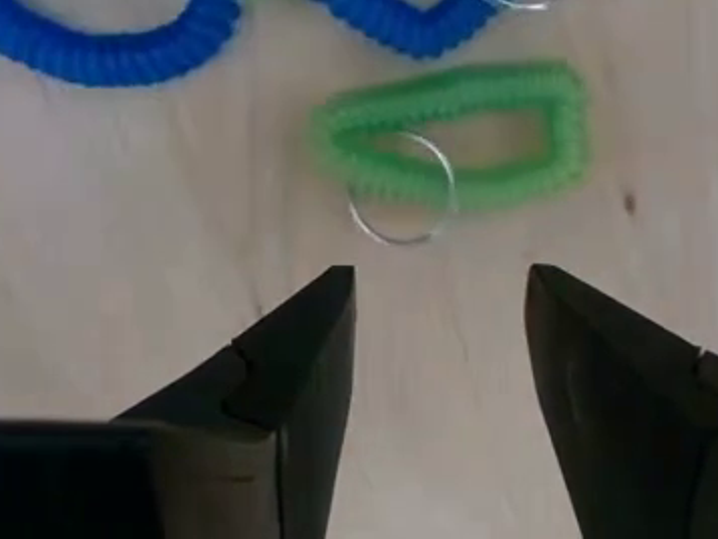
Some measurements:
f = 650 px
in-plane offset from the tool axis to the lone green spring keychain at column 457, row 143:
9 millimetres to the right / 16 millimetres up
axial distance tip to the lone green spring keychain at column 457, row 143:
36 millimetres
